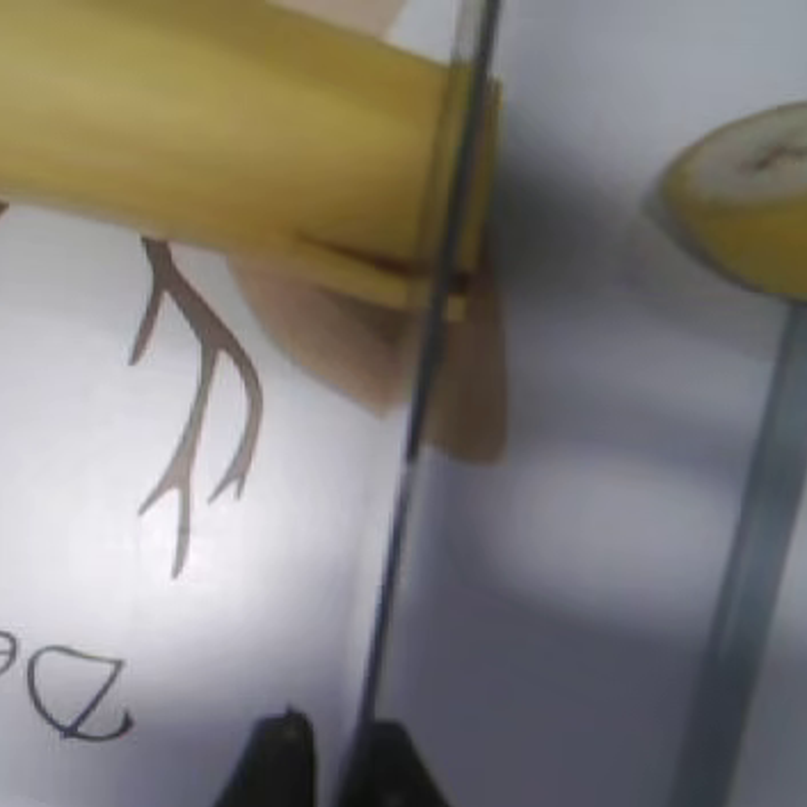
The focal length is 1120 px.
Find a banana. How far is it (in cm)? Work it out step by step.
Position in the image: (792, 195)
Endpoints: (780, 296), (794, 106)
Size in pixels = √((794 - 780)² + (296 - 106)²) = 191 px
True size ≈ 2.6 cm
Distance = focal length × true size / size in pixels = 1120 × 2.6 / 191 = 15.2 cm
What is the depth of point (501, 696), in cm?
17.4
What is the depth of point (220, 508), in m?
0.17
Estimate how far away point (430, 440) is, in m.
0.17
